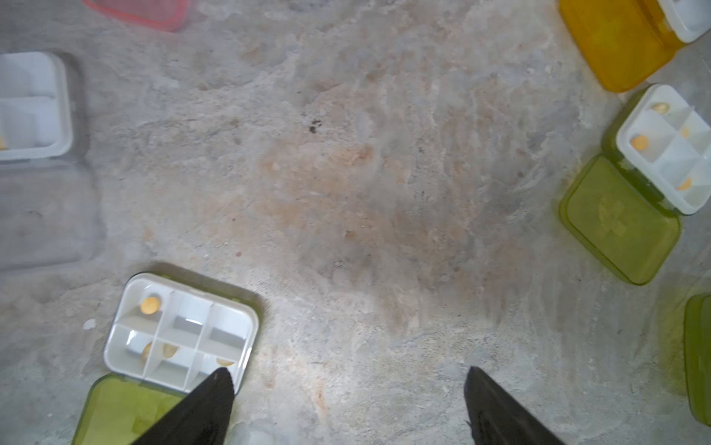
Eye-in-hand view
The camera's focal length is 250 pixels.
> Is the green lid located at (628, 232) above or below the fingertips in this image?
above
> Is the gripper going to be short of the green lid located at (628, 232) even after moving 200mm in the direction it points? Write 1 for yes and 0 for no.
0
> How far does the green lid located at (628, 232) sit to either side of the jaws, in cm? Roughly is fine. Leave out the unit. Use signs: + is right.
25
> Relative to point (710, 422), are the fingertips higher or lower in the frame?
higher
